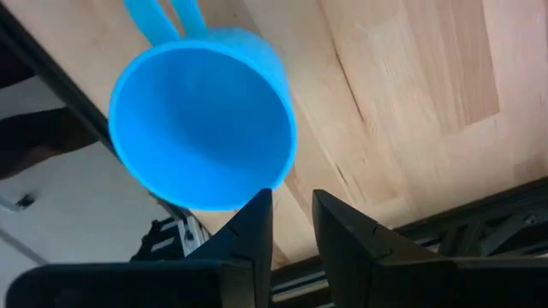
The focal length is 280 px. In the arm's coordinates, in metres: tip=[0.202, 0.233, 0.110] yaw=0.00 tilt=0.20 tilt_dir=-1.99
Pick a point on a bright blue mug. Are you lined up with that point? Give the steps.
Bright blue mug: at (211, 109)
Spot straight below the gripper: (300, 99)
Offset right in the picture ≈ -0.062 m
Offset up in the picture ≈ -0.001 m
Picture right, in the arm's axes = (cos(yaw), sin(yaw)) = (cos(0.00), sin(0.00)) = (1.000, 0.000)
Picture up, in the arm's axes = (-sin(yaw), cos(yaw)) = (0.000, 1.000)
Move = offset right × picture right + offset up × picture up = -0.062 × (1.000, 0.000) + (-0.001) × (0.000, 1.000) = (-0.062, -0.001) m
Target = tip + move = (0.202, 0.233) + (-0.062, -0.001) = (0.140, 0.232) m
Distance to move = √((-0.062)² + (-0.001)²) = 0.062 m
Lined up (within 0.02 m)? 0.062 ≥ 0.02, so no
